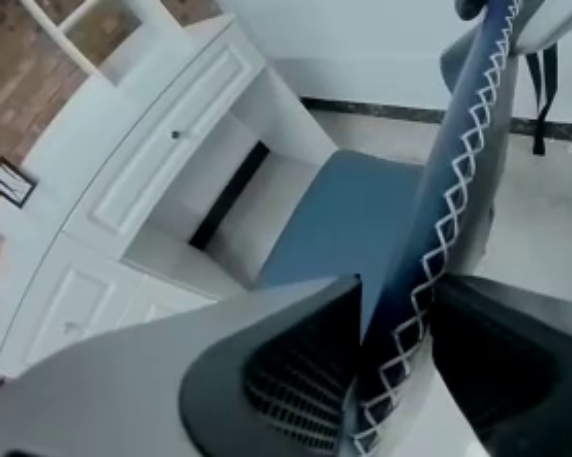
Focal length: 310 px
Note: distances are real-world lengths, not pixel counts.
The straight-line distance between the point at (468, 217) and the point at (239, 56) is 76 centimeters.
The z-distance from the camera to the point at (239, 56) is 71 centimeters.
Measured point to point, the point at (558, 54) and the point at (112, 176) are 106 centimeters apart.
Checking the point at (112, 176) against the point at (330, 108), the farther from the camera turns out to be the point at (330, 108).
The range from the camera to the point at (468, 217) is 10 centimeters.
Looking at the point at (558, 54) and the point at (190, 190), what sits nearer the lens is the point at (558, 54).
